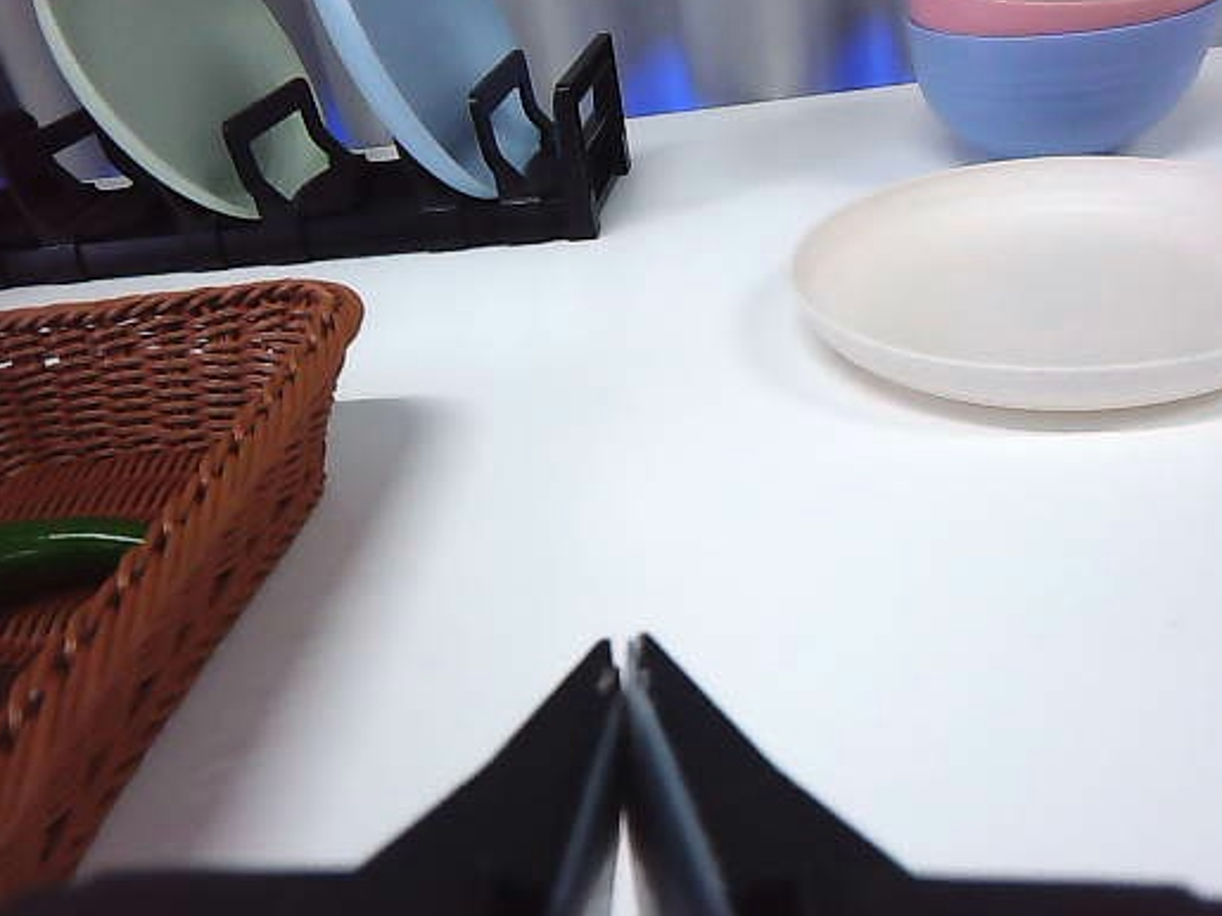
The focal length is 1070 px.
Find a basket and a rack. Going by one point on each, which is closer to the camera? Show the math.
Basket: at (172, 409), depth ≈ 39.9 cm
Rack: at (3, 219), depth ≈ 65.9 cm
Compare the depths: 39.9 < 65.9
Closer: basket
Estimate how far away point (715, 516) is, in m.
0.342
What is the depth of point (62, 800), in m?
0.239
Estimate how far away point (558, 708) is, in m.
0.106
